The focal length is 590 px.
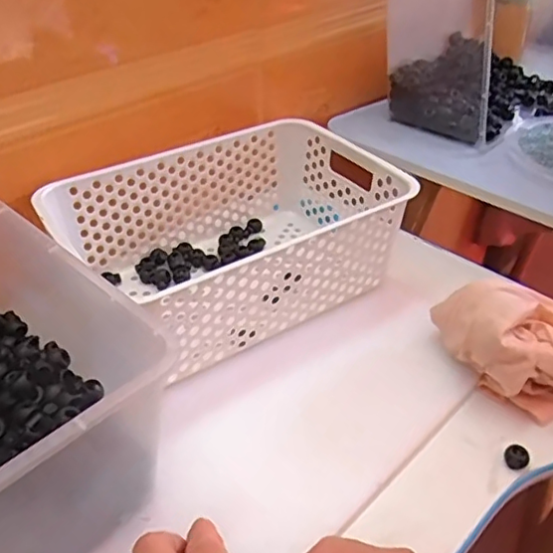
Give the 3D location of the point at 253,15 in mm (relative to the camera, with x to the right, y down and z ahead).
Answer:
(-26, -288, 655)

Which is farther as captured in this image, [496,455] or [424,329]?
[424,329]

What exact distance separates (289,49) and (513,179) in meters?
0.307

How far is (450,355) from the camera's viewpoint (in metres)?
0.528

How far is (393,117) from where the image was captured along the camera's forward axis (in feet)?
2.658

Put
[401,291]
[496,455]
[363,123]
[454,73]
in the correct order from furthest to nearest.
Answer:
[454,73] → [363,123] → [401,291] → [496,455]

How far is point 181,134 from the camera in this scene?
0.749 meters

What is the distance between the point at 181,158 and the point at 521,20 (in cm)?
74.2

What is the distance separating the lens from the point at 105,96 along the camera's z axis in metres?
0.603

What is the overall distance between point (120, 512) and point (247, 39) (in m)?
0.509

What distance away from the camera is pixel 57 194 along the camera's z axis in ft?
1.803

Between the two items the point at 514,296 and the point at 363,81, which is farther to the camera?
the point at 363,81

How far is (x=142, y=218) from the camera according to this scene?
618 millimetres

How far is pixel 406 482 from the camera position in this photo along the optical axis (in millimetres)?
441

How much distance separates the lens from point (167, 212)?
2.082 feet

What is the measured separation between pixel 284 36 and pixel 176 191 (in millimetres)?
242

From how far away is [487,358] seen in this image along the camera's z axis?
0.480 meters

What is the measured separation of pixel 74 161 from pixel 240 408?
1.060ft

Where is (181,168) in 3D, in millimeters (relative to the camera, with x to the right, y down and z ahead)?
(-99, -113, 620)

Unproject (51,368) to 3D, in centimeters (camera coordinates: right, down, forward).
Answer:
(-16.9, 6.9, 44.5)

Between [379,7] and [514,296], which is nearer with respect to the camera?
[514,296]

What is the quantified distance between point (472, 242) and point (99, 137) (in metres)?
1.087

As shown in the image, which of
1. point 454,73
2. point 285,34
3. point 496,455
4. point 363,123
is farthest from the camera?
point 454,73
